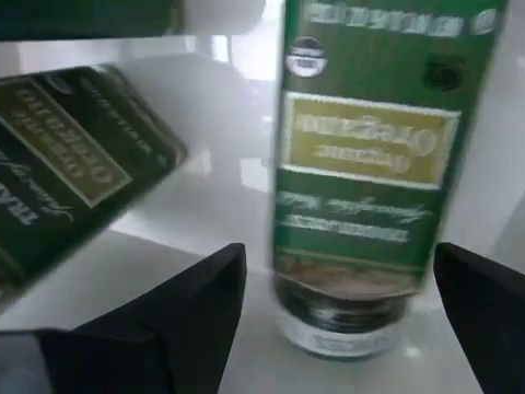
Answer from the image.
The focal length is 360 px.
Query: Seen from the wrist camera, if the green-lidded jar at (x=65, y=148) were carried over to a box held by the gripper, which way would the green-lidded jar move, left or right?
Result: Right
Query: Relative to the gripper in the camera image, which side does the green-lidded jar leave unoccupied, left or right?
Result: Right
